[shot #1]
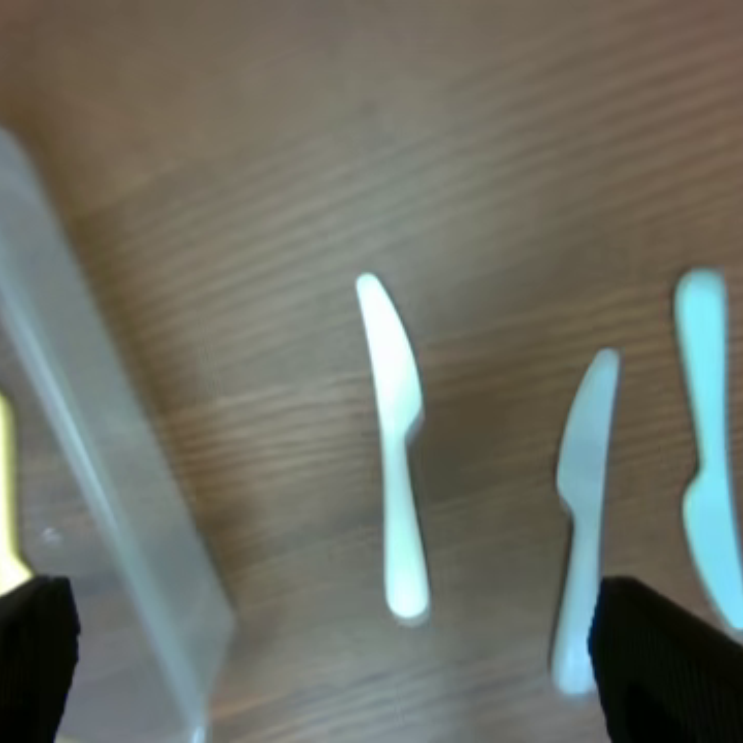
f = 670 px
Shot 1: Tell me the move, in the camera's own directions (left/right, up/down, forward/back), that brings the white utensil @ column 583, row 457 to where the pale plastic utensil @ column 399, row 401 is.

89 mm left, then 27 mm up, then 9 mm forward

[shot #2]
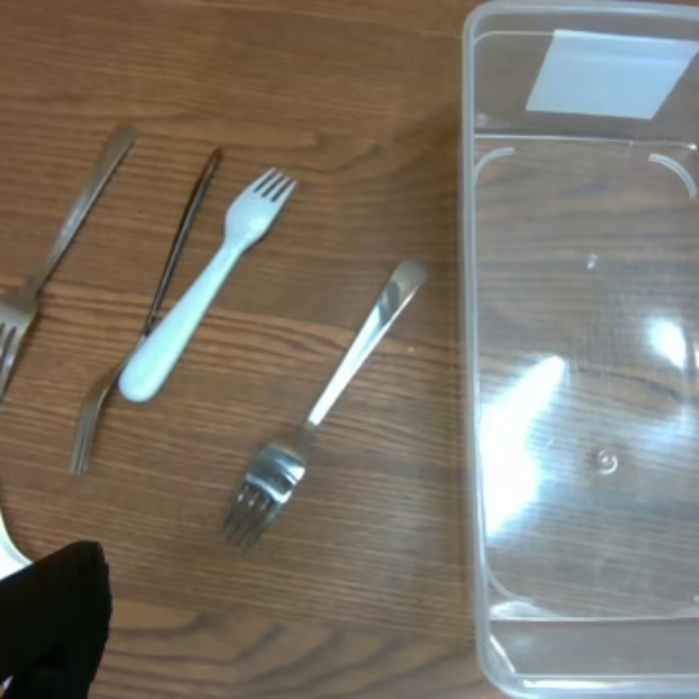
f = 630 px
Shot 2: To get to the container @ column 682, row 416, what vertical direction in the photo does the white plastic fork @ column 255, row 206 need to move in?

Down

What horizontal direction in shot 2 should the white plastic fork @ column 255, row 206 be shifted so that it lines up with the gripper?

Right

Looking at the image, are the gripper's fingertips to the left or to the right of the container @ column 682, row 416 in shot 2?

Left

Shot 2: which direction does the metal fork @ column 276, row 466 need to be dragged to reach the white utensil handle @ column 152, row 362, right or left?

Left

